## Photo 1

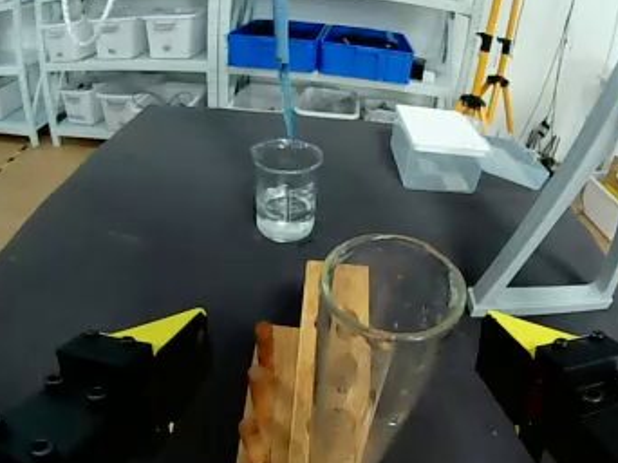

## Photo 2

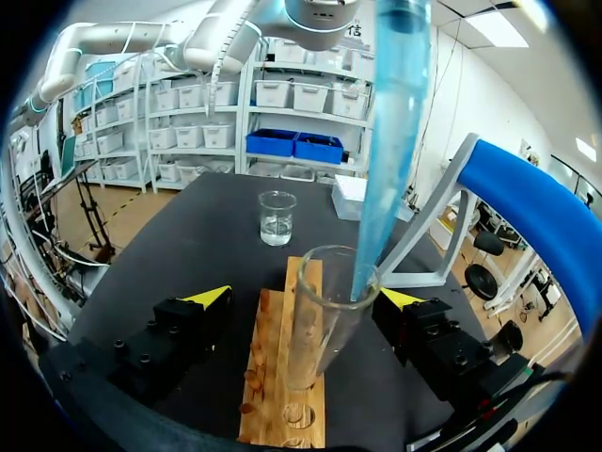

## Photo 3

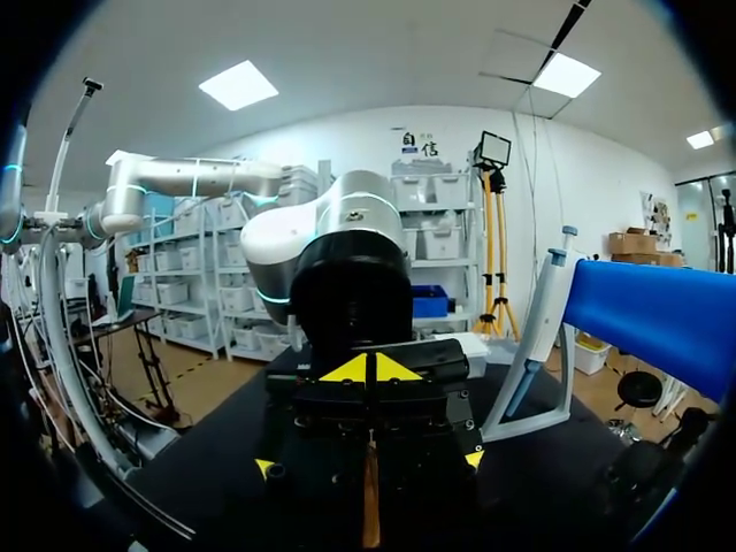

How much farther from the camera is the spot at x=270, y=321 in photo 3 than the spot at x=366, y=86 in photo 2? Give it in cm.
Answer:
70.6
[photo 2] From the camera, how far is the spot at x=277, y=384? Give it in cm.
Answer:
10.6
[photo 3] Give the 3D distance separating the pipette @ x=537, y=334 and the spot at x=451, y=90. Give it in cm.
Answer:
255.6
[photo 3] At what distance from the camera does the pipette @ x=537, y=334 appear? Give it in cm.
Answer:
20.0
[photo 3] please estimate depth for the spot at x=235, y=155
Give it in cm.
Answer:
249.1
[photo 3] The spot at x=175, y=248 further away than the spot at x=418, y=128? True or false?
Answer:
True
